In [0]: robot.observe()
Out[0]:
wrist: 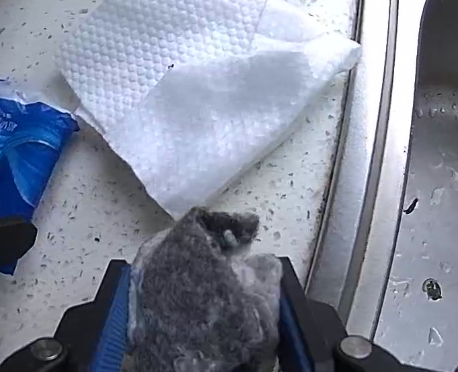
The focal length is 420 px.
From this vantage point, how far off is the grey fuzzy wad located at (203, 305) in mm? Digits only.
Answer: 101
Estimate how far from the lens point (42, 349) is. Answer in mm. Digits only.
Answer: 75
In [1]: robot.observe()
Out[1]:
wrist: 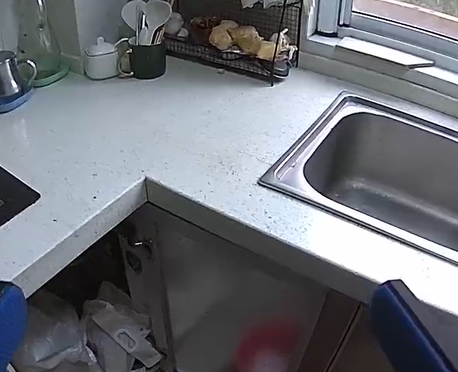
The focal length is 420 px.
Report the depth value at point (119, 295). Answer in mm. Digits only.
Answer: 932
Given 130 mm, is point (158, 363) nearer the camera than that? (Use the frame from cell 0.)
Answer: Yes.
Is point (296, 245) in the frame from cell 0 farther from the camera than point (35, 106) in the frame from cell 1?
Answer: No.
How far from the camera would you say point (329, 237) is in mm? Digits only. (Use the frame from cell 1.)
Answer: 538
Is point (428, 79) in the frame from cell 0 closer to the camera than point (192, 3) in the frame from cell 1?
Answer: Yes.
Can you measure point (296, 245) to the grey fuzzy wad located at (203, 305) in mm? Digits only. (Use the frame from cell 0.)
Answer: 62
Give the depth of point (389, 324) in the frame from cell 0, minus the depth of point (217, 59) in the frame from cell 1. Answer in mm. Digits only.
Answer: -631
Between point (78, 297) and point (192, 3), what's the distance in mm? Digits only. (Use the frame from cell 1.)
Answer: 809
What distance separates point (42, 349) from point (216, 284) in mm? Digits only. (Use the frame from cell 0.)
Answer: 46
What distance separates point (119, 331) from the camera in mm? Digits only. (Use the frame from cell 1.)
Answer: 915
